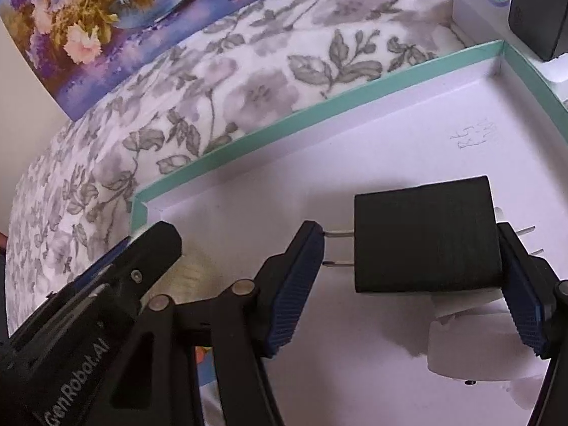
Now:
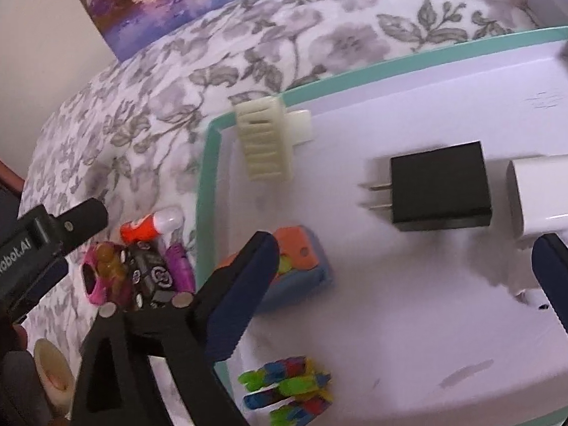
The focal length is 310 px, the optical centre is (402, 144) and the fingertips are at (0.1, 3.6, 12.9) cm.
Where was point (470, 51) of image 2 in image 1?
[383, 88]
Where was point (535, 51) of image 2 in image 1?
[460, 76]
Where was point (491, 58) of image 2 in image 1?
[409, 93]
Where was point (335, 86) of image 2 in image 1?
[244, 147]
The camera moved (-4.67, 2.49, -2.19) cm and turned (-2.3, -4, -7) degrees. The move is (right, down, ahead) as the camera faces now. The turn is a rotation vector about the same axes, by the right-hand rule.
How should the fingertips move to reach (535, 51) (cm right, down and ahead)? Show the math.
Match in image 1: (460, 76)
Lens distortion: too large to triangulate
Estimated depth ≈ 21.5 cm
Right of the camera ≈ 10.3 cm
Down from the camera ≈ -7.1 cm
From the fingertips = (right, down, depth) - fingertips = (10.3, -7.1, 21.5) - (0.1, 3.6, 12.9) = (10.2, -10.7, 8.6) cm
If I closed now, would that point be between the fingertips? no
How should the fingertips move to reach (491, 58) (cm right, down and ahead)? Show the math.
Match in image 1: (409, 93)
Lens distortion: too large to triangulate
Estimated depth ≈ 21.4 cm
Right of the camera ≈ 6.5 cm
Down from the camera ≈ -6.2 cm
From the fingertips = (right, down, depth) - fingertips = (6.5, -6.2, 21.4) - (0.1, 3.6, 12.9) = (6.4, -9.8, 8.5) cm
If I closed now, would that point be between the fingertips? no
